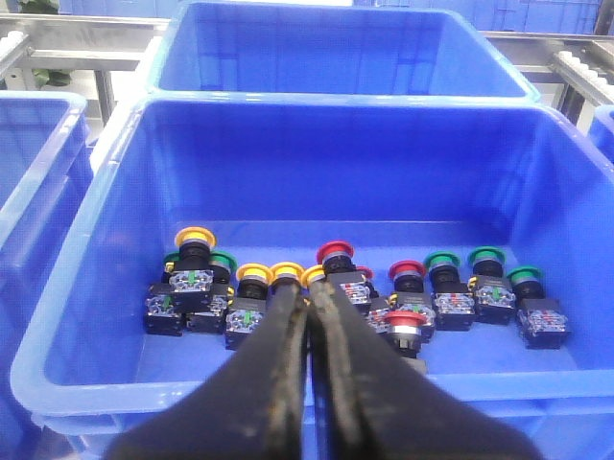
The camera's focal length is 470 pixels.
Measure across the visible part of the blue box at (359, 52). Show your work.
Real size ≈ 42.8 cm
Edges: (161, 46), (503, 57)
Apparent size = √((503 − 161)² + (57 − 46)²) = 342 px
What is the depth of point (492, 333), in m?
0.47
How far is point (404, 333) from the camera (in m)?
0.40
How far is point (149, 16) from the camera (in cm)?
138.8
